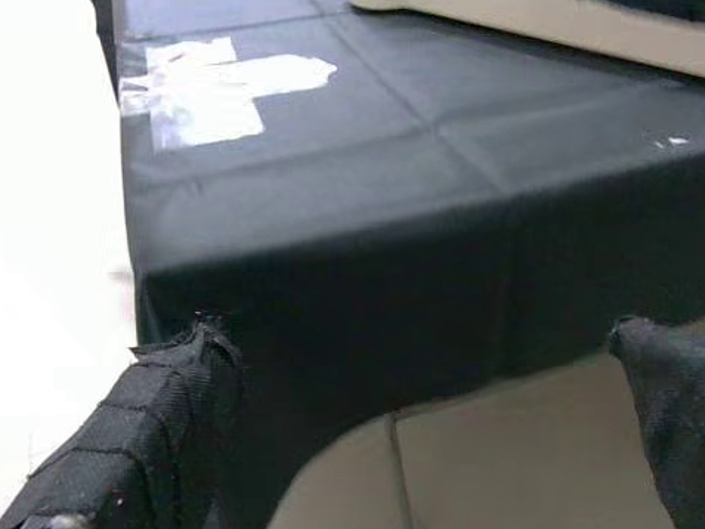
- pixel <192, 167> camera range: 0.271 m
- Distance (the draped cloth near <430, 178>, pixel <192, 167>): 0.105 m
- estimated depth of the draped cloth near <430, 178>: 0.257 m
